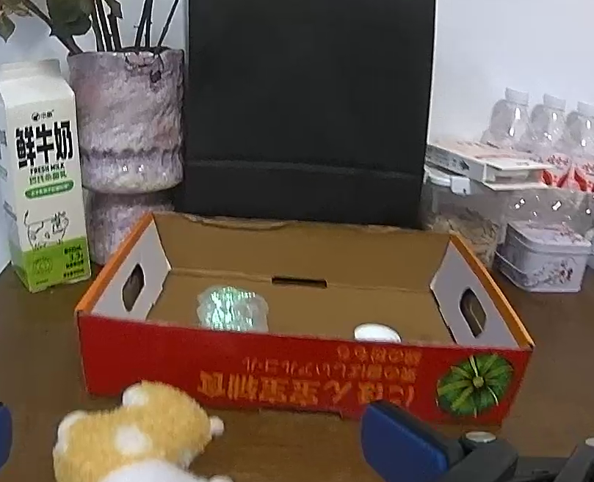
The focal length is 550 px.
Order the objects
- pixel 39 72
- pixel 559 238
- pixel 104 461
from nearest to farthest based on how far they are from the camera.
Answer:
pixel 104 461, pixel 39 72, pixel 559 238

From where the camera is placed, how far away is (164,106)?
0.528 m

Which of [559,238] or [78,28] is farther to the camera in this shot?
[559,238]

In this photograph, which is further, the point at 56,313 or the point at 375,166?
the point at 375,166

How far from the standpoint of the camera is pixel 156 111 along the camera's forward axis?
20.61 inches

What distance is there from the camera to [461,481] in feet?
0.270

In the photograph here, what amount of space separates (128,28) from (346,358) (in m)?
0.448

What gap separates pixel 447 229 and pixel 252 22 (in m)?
0.309

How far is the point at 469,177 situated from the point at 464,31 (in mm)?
208

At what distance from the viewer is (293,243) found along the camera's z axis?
57.0cm

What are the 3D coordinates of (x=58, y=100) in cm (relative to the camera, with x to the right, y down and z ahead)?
(-22.2, -13.7, 47.5)

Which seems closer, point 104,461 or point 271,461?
point 104,461

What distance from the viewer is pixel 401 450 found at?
117 mm

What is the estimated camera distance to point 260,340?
353 mm

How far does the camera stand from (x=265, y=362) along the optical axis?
36.0 cm

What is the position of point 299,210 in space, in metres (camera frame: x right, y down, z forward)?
(0.003, -0.032, 0.579)

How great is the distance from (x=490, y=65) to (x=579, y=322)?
1.100ft

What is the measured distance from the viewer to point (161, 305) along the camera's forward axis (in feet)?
1.685

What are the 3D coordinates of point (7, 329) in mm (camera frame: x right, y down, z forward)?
(-262, 80, 447)

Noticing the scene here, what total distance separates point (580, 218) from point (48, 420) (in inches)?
27.47

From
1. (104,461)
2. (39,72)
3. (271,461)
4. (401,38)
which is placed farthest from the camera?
(401,38)

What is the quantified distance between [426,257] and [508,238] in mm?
150

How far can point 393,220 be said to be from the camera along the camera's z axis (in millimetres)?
590
